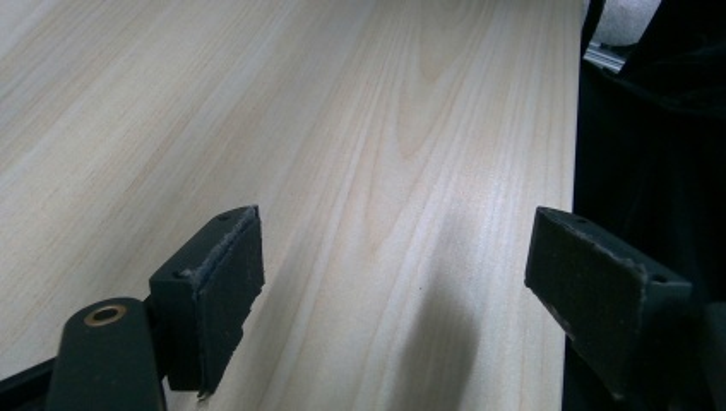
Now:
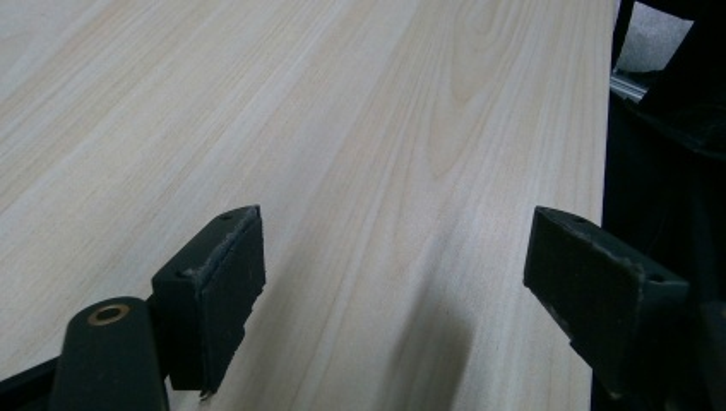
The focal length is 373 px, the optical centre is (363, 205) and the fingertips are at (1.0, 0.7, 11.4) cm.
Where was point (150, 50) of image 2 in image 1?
[109, 43]
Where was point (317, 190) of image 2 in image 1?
[286, 175]
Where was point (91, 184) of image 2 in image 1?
[54, 181]
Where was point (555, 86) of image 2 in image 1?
[525, 58]
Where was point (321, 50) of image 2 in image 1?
[286, 34]
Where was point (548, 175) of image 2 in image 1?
[519, 148]
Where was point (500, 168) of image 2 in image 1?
[471, 144]
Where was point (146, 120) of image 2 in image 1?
[108, 114]
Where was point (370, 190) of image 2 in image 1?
[340, 173]
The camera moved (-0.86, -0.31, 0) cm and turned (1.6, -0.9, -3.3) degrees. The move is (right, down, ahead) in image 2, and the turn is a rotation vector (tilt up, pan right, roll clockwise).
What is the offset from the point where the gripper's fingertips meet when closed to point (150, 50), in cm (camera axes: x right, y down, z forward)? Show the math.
Match in image 1: (109, 43)
Lens distortion: small
With the camera's turn undone = (109, 43) rotated by (-1.6, 0.9, 3.3) degrees = (130, 43)
Shift in x = 130 - 150 = -20 px
Pixels from centre = 130 - 363 = -233 px
Depth = (focal length * move right - pixels from centre * move ahead) / shift = (373 * (-0.86) - (-233) * 0) / (-20) = (-320.78 - 0) / (-20) = -320.78 / (-20) = 16.0 cm
Right of the camera ≈ -9.2 cm
Down from the camera ≈ -6.8 cm
From the fingertips = (right, down, depth) - fingertips = (-9.2, -6.8, 16.0) - (1.0, 0.7, 11.4) = (-10.2, -7.5, 4.6) cm
Between the fingers? no
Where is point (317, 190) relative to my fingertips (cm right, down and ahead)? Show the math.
Match in image 1: (286, 175)
Lens distortion: small
With the camera's turn undone = (286, 175) rotated by (-1.6, 0.9, 3.3) degrees = (294, 181)
Shift in x = 294 - 317 = -23 px
Pixels from centre = 294 - 363 = -69 px
Depth = (focal length * move right - pixels from centre * move ahead) / shift = (373 * (-0.86) - (-69) * 0) / (-23) = (-320.78 - 0) / (-23) = -320.78 / (-23) = 13.9 cm
Right of the camera = (x - centre x) * depth / focal length = (317 - 363) * 13.9 / 373 = -1.7 cm
Down from the camera = (y - centre y) * depth / focal length = (190 - 205) * 13.9 / 373 = -0.6 cm
From the fingertips = (right, down, depth) - fingertips = (-1.7, -0.6, 13.9) - (1.0, 0.7, 11.4) = (-2.7, -1.3, 2.5) cm
Between the fingers? no
